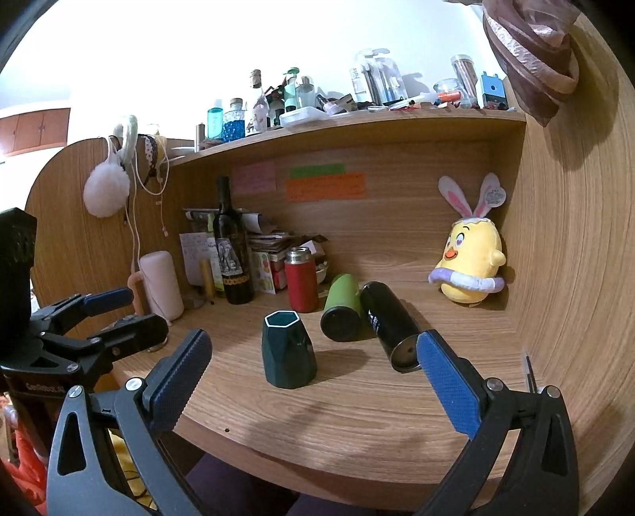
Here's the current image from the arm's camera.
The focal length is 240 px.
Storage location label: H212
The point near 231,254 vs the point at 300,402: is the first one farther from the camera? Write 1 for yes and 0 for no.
1
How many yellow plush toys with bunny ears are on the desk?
One
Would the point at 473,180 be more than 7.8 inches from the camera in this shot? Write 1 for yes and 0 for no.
1
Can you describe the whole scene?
A curved wood-grain desk with a raised shelf holds a dark green faceted cup, a green and a black container lying on their sides, a red container and a tall dark bottle. Small bottles, jars and other clutter line the shelf above, and a yellow plush toy sits at the right. Black gripper jaws with blue pads reach in from the bottom of the view.
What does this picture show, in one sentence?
A gripper's open jaws are in front of a curved wooden desk with a shelf, holding cups, bottles, papers and a yellow plush toy with bunny ears.
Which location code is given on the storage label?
H212
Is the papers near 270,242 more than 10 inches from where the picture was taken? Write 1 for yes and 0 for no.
1
